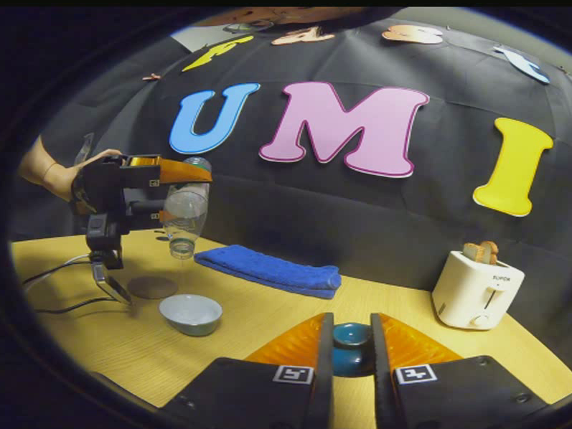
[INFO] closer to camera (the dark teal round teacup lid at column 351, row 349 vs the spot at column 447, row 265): The dark teal round teacup lid at column 351, row 349.
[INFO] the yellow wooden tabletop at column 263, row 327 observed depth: 0.269 m.
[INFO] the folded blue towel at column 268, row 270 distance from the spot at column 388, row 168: 0.372 m.
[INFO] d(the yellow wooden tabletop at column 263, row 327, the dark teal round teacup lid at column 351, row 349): 0.211 m.
